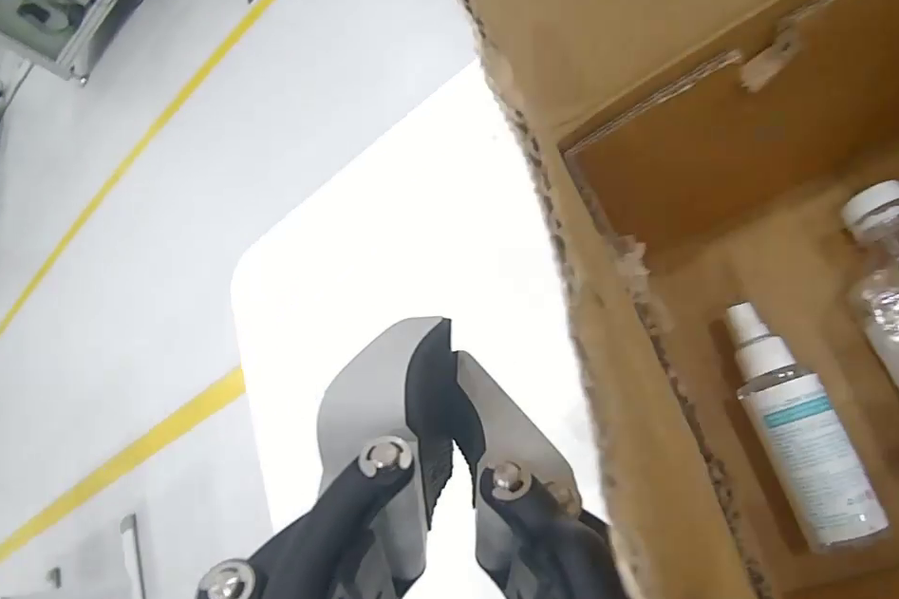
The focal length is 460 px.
Give me a length estimate for the small white spray bottle at (804, 442).

0.140 m

What gripper opening do I need for the small white spray bottle at (804, 442)?

0.039 m

